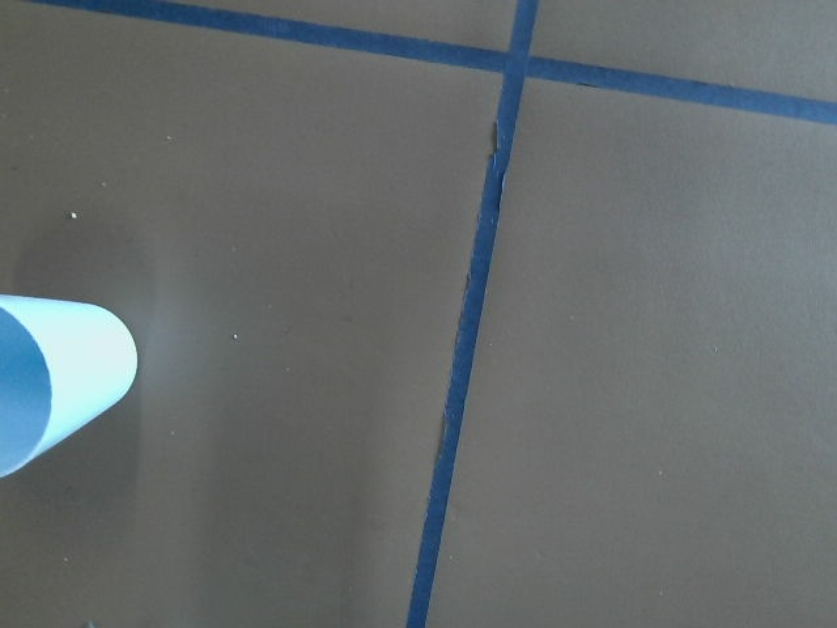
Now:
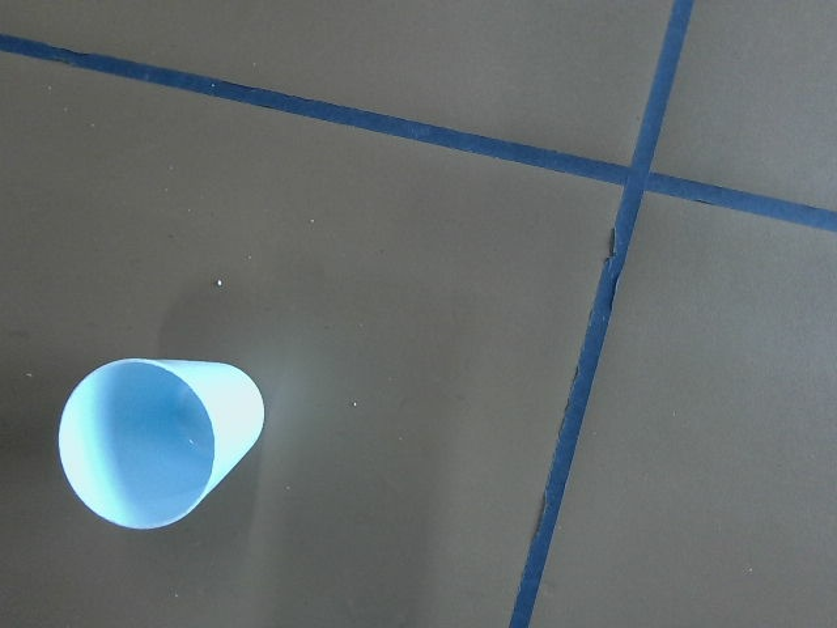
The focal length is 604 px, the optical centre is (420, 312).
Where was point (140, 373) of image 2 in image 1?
out of view
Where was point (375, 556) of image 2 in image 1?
[272, 496]
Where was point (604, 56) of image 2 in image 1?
out of view
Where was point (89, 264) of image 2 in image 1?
out of view
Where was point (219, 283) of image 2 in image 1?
[73, 215]
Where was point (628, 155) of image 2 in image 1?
[505, 39]
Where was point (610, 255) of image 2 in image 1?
[493, 151]
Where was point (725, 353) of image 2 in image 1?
[620, 248]
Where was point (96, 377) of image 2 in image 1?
out of view
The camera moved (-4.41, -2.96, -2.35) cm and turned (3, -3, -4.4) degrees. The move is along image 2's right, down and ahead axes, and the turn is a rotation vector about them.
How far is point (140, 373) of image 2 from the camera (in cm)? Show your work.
Same point in image 1: out of view, so can't triangulate
Depth by eye ~ 29.6 cm
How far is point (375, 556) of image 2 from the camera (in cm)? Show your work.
Same point in image 1: (272, 496)
Lens distortion: small
With the camera's turn undone = (272, 496) rotated by (-3, 3, 4.4) degrees = (288, 518)
Disparity in x = 288 - 375 = -87 px
Pixels from centre = 288 - 420 = -132 px
Depth = (focal length * move right - pixels from centre * move ahead) / disparity = (604 * (-4.41) - (-132) * (-2.35)) / (-87) = (-2663.64 - 310.2) / (-87) = -2973.84 / (-87) = 34.2 cm
